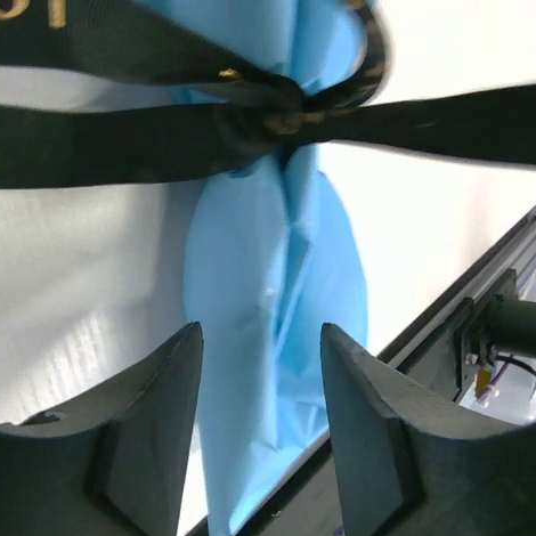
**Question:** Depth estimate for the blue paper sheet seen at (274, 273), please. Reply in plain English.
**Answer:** Close to 15.3 cm.

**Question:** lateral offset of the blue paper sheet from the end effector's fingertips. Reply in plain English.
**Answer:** 0.5 cm to the right.

